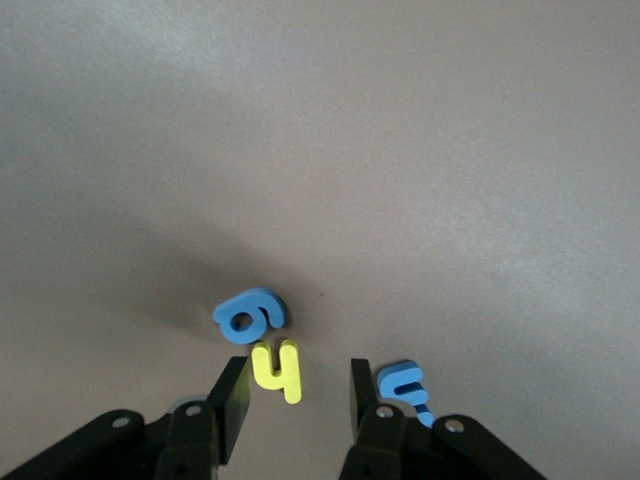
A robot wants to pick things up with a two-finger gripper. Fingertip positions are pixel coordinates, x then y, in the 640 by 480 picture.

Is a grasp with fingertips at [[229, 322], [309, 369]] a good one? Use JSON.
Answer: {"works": false, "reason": "finger_hits_object"}

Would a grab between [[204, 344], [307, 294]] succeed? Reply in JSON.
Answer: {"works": true}

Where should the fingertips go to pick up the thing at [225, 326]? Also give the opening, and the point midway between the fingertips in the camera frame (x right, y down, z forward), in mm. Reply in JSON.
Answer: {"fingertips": [[228, 366], [312, 326]], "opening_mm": 49, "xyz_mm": [-28, 53, 202]}

